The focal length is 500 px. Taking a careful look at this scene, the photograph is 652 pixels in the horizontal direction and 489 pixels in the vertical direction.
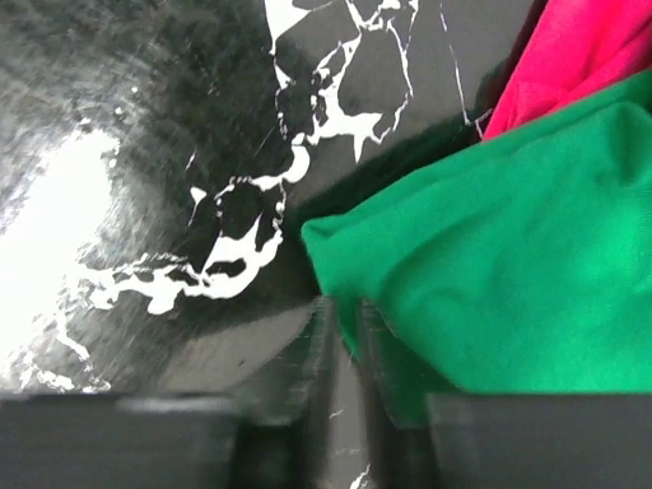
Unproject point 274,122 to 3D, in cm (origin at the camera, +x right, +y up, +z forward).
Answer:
(-1.4, 3.3, 13.6)

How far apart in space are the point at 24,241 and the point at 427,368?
0.345 ft

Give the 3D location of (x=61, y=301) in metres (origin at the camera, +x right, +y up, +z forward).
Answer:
(-0.071, -0.015, 0.137)

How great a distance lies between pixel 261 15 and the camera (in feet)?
0.415

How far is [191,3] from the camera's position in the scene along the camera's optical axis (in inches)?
4.78

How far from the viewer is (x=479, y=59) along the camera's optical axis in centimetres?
14.6

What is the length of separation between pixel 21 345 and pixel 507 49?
0.163m

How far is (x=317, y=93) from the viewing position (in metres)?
0.137

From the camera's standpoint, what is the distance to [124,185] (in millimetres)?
131

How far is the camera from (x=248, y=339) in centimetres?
15.6

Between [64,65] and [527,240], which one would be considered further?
[527,240]

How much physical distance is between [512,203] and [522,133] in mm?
21

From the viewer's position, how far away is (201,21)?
12.3 centimetres

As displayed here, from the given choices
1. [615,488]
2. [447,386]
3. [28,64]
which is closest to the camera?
[615,488]

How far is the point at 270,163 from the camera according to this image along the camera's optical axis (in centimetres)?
14.0

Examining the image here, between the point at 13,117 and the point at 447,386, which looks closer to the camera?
the point at 447,386

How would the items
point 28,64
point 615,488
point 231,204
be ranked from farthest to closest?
point 231,204 → point 28,64 → point 615,488

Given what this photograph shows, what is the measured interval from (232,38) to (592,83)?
10.5cm

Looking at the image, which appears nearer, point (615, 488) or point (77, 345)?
point (615, 488)

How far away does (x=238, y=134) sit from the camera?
135mm

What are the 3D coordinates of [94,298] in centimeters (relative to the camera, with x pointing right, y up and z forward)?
(-6.3, -1.5, 13.9)

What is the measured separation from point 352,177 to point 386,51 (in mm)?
37

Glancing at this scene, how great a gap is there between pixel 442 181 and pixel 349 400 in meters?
0.084
